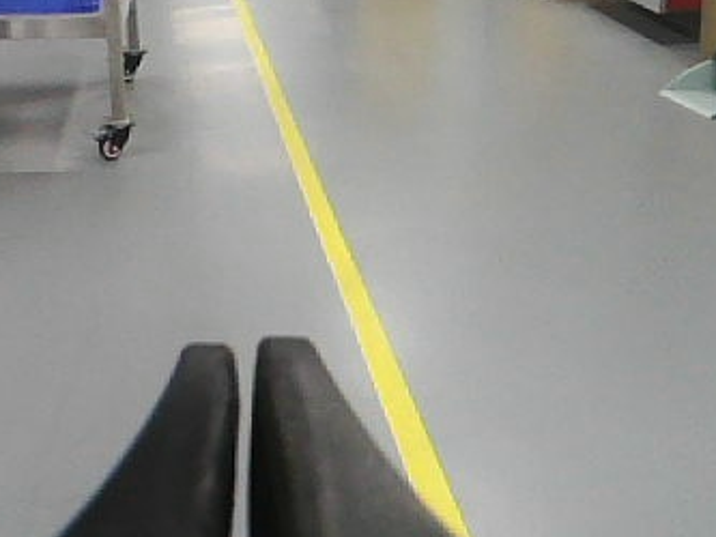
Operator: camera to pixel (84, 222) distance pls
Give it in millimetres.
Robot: 2409 mm
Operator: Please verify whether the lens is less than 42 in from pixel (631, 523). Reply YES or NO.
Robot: NO
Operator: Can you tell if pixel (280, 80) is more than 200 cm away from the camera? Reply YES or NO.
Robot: YES
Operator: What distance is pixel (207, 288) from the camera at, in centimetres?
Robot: 214.4 cm
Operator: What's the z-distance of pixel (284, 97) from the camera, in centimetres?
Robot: 326.6 cm
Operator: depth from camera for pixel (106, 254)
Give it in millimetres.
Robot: 2265 mm
